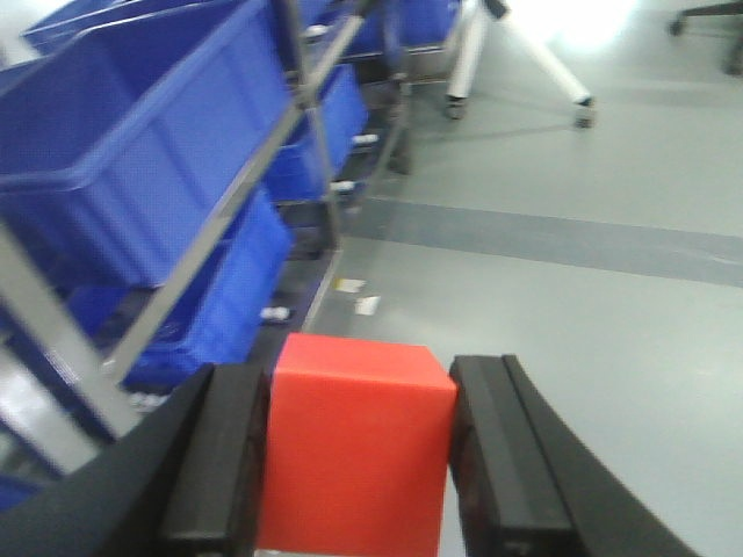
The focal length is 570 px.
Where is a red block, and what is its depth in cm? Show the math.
Pixel: (362, 409)
Opposite edges: (267, 439), (446, 458)
Apparent span = sqrt((446 - 267)^2 + (458 - 439)^2) = 180 px
Physical span: about 3.4 cm
Depth = focal length * physical span / apparent span = 570 * 3.4 / 180 = 10.8 cm
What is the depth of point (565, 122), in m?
1.98
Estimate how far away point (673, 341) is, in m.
1.29
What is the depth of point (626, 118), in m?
1.94
